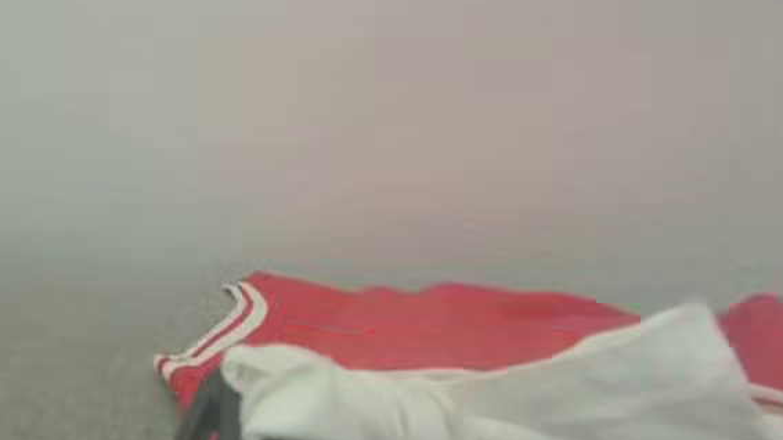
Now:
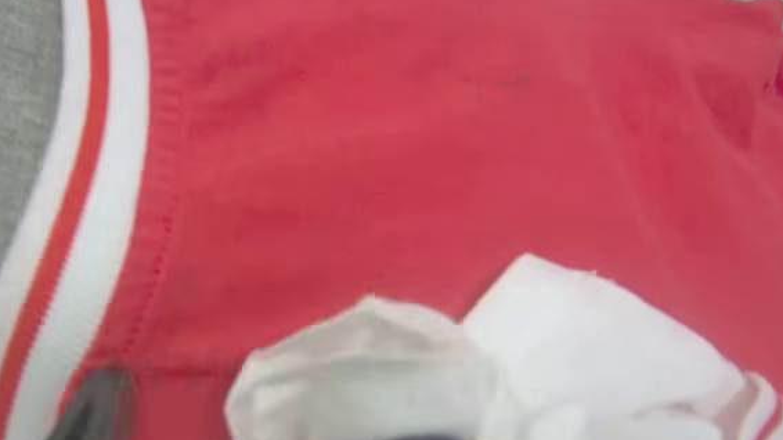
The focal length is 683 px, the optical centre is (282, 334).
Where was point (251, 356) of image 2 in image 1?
moved
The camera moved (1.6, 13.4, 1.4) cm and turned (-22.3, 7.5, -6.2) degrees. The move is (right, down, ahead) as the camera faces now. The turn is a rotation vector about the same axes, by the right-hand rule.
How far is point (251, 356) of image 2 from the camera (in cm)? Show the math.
Match in image 1: it moved, so can't triangulate
Estimated depth: about 10.7 cm
